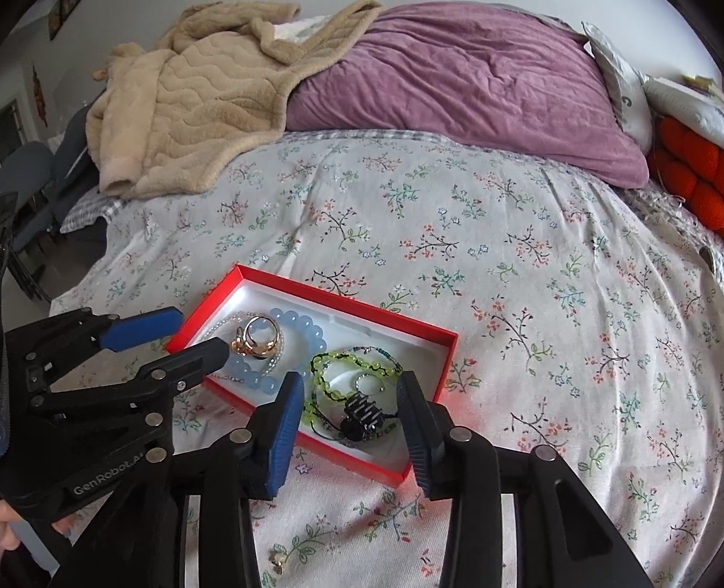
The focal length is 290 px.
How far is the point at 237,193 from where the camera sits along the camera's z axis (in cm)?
38.5

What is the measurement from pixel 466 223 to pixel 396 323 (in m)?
0.186

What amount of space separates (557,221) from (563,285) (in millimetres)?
95

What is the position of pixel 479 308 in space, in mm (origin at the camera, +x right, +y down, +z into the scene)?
(105, 12, 246)

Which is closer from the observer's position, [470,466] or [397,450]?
[470,466]

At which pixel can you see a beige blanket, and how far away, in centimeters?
(195,104), 53.7 centimeters

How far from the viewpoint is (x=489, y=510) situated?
1.77 inches

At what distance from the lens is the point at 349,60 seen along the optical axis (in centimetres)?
48.1

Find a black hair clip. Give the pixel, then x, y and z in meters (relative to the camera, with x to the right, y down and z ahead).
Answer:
(362, 412), at (0.001, 0.064, 0.148)

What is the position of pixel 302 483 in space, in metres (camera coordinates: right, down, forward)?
(-0.038, 0.123, 0.158)

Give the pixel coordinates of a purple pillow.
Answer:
(455, 80)

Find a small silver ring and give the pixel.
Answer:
(367,384)

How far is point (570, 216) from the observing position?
29.0 cm

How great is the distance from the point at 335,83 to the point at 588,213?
20.65 inches

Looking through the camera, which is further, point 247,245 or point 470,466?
point 247,245

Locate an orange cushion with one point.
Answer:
(693,175)

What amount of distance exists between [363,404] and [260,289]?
13.2 cm

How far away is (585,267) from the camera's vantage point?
0.848ft

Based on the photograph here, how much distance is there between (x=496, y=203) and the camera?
0.317 meters

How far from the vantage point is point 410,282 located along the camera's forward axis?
272 millimetres

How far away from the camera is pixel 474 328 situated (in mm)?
234

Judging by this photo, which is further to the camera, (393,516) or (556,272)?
(556,272)
